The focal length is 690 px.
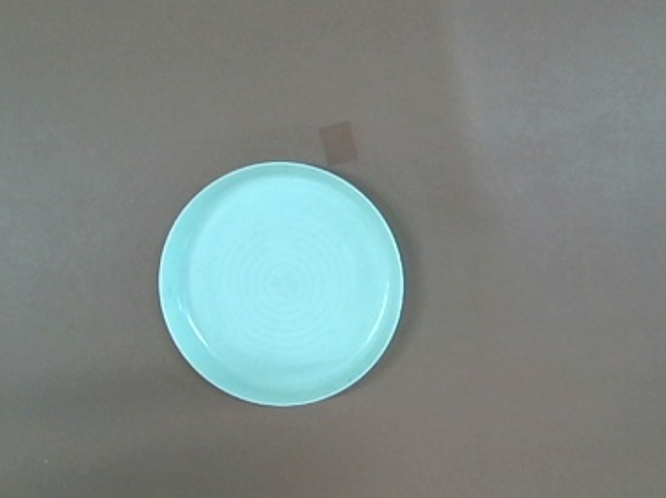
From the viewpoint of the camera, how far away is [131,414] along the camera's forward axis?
21.56 inches

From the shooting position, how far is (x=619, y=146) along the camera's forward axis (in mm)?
511

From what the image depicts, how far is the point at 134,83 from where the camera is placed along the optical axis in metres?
0.543

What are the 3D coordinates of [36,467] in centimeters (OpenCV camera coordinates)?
(-23.8, 17.6, 55.5)

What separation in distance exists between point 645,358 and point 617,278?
66 mm

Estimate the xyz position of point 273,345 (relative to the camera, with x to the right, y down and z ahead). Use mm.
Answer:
(-45, 76, 534)

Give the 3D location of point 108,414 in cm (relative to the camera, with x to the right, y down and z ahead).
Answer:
(-17.8, 13.2, 54.9)

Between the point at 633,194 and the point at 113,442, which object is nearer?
the point at 633,194

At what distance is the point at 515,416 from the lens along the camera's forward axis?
0.521 m

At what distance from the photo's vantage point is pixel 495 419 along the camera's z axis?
1.714 ft

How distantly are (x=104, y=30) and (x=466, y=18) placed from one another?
27.5 cm

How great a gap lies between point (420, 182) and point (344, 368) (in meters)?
0.156

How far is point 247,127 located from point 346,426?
0.245 meters

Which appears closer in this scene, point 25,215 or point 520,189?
point 520,189

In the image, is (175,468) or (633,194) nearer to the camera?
(633,194)

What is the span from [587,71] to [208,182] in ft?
0.989

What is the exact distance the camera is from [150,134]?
1.780 feet

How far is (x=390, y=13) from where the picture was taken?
525mm

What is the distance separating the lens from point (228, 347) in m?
0.537

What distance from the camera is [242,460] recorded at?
54.1 centimetres

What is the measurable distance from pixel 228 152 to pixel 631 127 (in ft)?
1.014
